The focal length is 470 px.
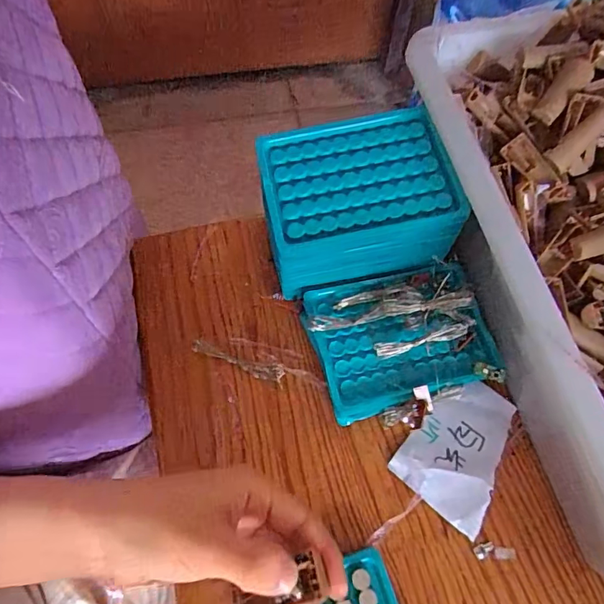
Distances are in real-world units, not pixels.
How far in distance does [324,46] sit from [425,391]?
1.132m

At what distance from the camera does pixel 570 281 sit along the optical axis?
1.037 feet

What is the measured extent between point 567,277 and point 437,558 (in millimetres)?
205

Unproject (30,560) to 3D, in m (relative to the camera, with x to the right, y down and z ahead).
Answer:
(-0.137, 0.130, 0.239)

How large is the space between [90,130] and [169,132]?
0.873 meters

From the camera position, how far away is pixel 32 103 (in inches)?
9.14

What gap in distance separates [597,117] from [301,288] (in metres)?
0.227

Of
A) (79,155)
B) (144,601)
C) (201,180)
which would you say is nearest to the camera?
(79,155)

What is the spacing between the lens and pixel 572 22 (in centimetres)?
34.2

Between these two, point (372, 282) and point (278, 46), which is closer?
point (372, 282)

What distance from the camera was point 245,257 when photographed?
40.5 cm

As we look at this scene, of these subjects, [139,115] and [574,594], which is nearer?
[574,594]

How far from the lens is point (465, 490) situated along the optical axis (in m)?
0.323

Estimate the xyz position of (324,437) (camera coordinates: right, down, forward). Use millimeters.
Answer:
(17, 99, 346)

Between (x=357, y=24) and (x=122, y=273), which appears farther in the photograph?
(x=357, y=24)

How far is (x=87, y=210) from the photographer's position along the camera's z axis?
0.292 metres

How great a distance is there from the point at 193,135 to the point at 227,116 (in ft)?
0.311

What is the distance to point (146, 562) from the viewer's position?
0.710 ft

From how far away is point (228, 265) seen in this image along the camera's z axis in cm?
40.3

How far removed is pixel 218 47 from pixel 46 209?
112.5 cm

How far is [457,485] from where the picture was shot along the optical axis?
32.5cm

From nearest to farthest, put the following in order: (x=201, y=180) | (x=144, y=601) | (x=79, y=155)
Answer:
(x=79, y=155) → (x=144, y=601) → (x=201, y=180)

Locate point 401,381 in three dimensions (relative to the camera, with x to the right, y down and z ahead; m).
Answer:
(0.072, 0.057, 0.343)
